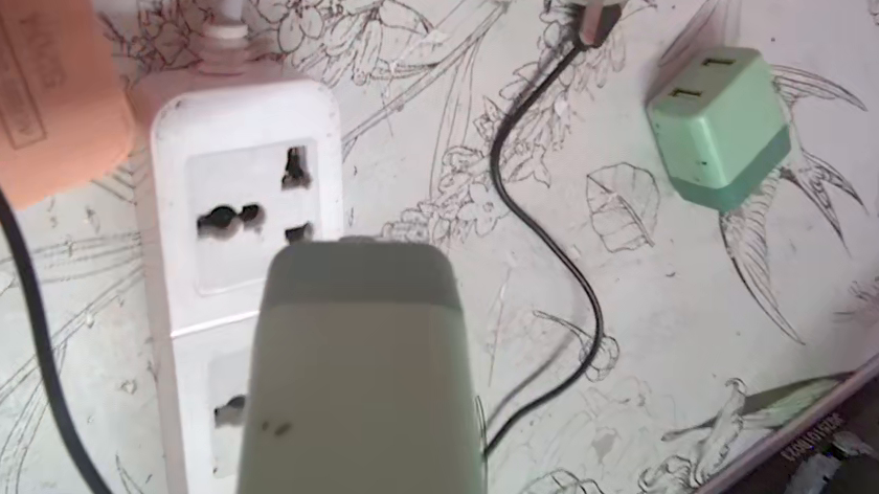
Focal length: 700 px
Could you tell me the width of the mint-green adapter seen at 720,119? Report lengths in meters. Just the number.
0.048
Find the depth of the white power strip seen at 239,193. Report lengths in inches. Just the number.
6.9
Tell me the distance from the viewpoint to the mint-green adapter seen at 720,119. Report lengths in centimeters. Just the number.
25.7
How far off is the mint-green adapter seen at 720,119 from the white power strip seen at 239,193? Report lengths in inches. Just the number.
7.2
